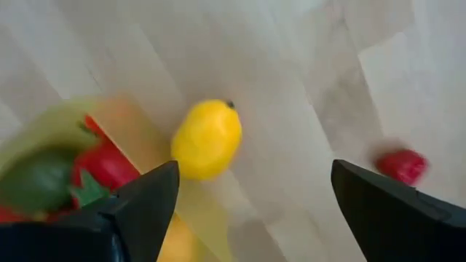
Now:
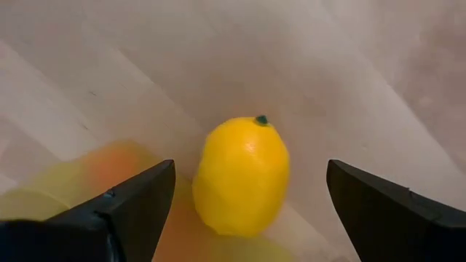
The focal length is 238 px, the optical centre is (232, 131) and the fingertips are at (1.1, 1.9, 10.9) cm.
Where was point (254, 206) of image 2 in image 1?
[214, 153]
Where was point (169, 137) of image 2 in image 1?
[157, 98]
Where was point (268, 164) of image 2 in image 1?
[229, 133]
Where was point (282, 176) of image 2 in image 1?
[235, 143]
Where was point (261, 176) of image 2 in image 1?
[223, 140]
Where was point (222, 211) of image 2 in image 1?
[192, 153]
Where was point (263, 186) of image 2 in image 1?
[222, 146]
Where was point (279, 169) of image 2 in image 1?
[235, 138]
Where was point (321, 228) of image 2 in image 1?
[250, 193]
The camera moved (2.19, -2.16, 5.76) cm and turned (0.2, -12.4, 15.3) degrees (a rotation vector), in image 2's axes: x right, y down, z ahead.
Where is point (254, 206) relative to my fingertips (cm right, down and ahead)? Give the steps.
Match in image 1: (214, 153)
Lens distortion: small
Without the rotation = (214, 153) rotated by (-0.2, 12.4, -15.3) degrees = (272, 151)
Parallax in y = 151 - 206 = -55 px
Pixels from centre = 151 - 131 = 20 px
Depth = (focal length × move down - pixels from centre × move ahead) / parallax = (238 × (-2.16) - 20 × 5.76) / (-55) = (-514.08 - 115.2) / (-55) = -629.28 / (-55) = 11.4 cm
Right of the camera = (x - centre x) × depth / focal length = (254 - 232) × 11.4 / 238 = 1.1 cm
Down from the camera = (y - centre y) × depth / focal length = (206 - 131) × 11.4 / 238 = 3.6 cm
From the fingertips = (right, down, depth) - fingertips = (1.1, 3.6, 11.4) - (1.1, 1.9, 10.9) = (0.0, 1.7, 0.5) cm
Between the fingers? no
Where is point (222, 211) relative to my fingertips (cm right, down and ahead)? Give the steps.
Match in image 1: (192, 153)
Lens distortion: small
Without the rotation = (192, 153) rotated by (-0.2, 12.4, -15.3) degrees = (251, 156)
Parallax in y = 156 - 211 = -55 px
Pixels from centre = 156 - 131 = 25 px
Depth = (focal length × move down - pixels from centre × move ahead) / parallax = (238 × (-2.16) - 25 × 5.76) / (-55) = (-514.08 - 144) / (-55) = -658.08 / (-55) = 12.0 cm
Right of the camera = (x - centre x) × depth / focal length = (222 - 232) × 12.0 / 238 = -0.5 cm
Down from the camera = (y - centre y) × depth / focal length = (211 - 131) × 12.0 / 238 = 4.0 cm
From the fingertips = (right, down, depth) - fingertips = (-0.5, 4.0, 12.0) - (1.1, 1.9, 10.9) = (-1.6, 2.1, 1.1) cm
Between the fingers? no
